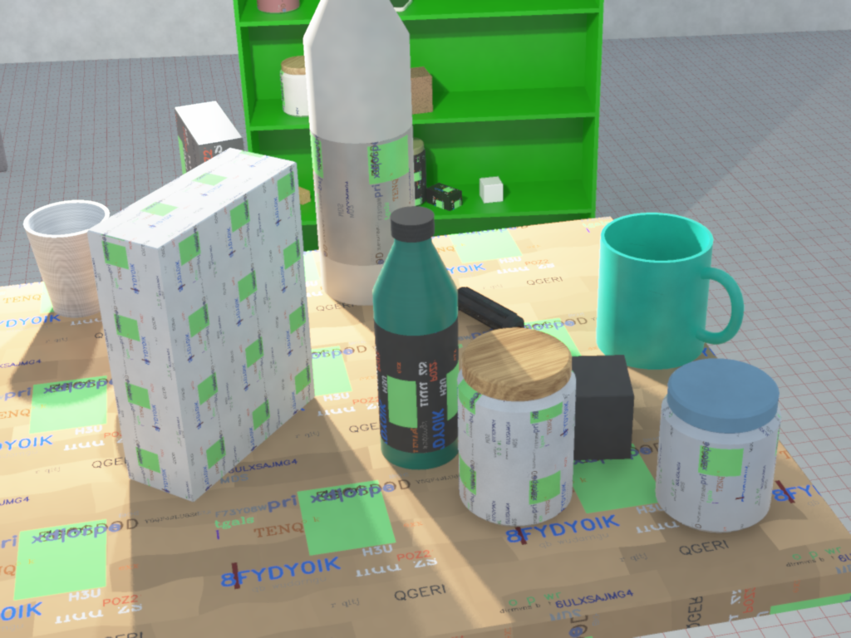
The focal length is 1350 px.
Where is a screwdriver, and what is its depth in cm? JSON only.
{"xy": [487, 310], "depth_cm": 114.9}
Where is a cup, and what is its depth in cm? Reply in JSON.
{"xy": [66, 254], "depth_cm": 115.3}
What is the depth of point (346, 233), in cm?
116.6
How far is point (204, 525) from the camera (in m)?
0.935
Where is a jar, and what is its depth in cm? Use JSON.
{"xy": [718, 444], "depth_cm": 87.0}
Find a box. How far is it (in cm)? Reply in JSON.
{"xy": [205, 318], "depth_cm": 91.8}
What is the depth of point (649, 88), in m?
4.144
